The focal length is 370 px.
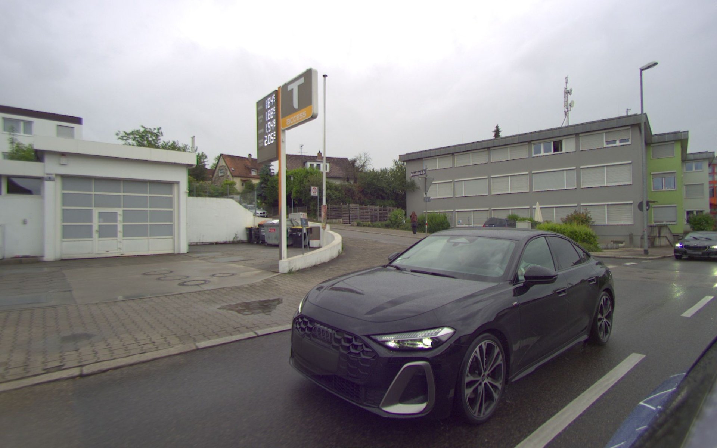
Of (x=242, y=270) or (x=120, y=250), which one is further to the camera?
(x=120, y=250)

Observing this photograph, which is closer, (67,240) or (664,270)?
(664,270)

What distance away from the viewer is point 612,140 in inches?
1332

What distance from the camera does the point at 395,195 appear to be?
46024mm

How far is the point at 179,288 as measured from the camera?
8188mm

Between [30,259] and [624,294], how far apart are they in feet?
59.4

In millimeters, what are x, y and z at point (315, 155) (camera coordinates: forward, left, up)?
(55434, 5701, 9323)

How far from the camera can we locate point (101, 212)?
1527cm

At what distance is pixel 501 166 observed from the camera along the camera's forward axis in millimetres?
37397

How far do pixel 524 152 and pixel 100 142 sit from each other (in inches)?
1349

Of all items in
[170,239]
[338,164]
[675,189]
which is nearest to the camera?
[170,239]

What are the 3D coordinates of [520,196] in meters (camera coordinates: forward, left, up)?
(36.24, -16.24, 2.22)

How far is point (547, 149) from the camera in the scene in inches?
1488

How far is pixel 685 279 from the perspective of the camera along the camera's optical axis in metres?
10.6

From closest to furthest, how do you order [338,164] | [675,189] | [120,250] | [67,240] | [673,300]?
1. [673,300]
2. [67,240]
3. [120,250]
4. [675,189]
5. [338,164]

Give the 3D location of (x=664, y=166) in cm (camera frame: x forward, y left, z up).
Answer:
(3674, -3077, 505)

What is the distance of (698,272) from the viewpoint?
487 inches

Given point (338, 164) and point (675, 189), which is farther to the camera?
point (338, 164)

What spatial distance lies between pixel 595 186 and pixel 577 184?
1.39m

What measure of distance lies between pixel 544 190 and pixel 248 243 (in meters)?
27.4

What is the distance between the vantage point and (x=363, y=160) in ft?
155

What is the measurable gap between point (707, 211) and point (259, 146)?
5863 cm

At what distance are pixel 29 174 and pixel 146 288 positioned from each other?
9.84 metres
